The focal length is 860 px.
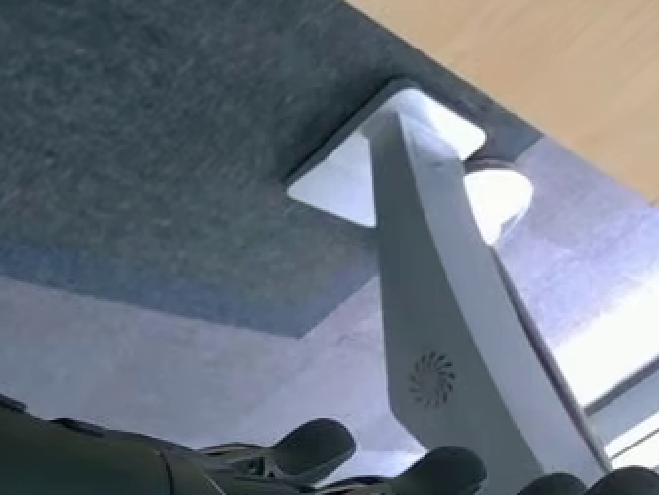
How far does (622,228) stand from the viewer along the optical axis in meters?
2.314

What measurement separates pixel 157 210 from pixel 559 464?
849mm

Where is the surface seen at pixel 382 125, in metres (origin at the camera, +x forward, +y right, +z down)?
(1.572, 0.102, -0.222)

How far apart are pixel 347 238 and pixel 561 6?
143.7 cm

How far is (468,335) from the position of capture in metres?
1.338

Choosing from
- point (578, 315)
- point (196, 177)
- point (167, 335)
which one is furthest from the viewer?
point (578, 315)

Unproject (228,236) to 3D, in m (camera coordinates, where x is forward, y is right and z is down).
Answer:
(1.738, -0.193, -0.020)

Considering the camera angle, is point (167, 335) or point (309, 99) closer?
point (309, 99)

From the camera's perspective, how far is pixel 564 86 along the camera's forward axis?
0.498 meters

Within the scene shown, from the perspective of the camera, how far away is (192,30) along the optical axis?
1.327 metres

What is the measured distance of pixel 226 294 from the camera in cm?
189.4

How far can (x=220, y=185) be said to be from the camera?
1.615m

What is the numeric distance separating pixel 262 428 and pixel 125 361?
0.625 m

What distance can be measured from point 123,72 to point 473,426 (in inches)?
29.85

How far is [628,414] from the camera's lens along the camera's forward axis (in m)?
3.427

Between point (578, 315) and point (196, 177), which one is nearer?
point (196, 177)

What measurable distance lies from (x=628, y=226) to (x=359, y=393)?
91.1cm

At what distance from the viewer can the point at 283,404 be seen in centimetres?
241.0

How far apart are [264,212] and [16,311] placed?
19.88 inches

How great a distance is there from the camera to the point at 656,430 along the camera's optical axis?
345.9cm

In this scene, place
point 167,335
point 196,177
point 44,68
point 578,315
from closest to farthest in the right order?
point 44,68 → point 196,177 → point 167,335 → point 578,315

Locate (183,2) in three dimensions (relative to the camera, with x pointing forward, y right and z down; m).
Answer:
(1.285, -0.206, -0.353)

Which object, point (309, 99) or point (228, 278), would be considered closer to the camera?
point (309, 99)
